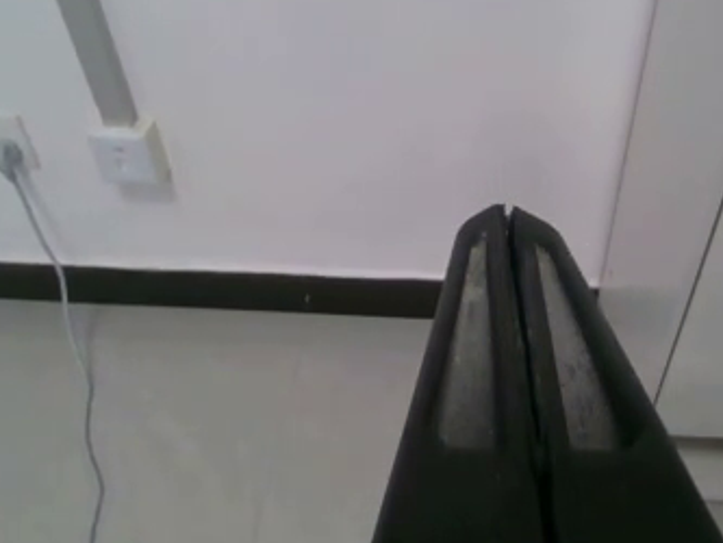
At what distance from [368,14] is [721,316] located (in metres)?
0.365

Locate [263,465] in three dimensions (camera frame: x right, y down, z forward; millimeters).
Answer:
(-96, 191, 716)

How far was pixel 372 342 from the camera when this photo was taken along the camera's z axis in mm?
793

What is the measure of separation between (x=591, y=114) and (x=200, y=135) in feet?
1.198

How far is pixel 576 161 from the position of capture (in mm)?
650

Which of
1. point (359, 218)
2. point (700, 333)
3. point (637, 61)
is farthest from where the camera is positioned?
point (359, 218)

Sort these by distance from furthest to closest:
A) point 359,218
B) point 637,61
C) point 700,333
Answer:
point 359,218
point 637,61
point 700,333

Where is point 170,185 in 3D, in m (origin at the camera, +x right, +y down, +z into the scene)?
(-0.191, -0.087, 0.737)

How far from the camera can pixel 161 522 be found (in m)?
0.691

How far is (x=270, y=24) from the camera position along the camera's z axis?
1.980ft

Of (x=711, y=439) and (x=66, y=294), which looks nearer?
(x=711, y=439)

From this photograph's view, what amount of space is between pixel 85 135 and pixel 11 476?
0.342 m

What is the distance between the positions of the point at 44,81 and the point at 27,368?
321 mm

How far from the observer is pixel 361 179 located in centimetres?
69.8

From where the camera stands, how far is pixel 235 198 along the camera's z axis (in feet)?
2.419

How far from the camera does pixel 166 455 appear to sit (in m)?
0.733

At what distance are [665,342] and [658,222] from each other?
91 mm

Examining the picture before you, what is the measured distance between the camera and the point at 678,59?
468 millimetres

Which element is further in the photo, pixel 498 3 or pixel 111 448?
pixel 111 448

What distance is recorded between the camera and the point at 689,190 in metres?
0.445

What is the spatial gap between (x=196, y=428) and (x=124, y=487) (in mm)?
84

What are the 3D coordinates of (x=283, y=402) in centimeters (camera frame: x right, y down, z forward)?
(-8.2, 13.7, 75.8)

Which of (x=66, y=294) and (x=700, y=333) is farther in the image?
(x=66, y=294)
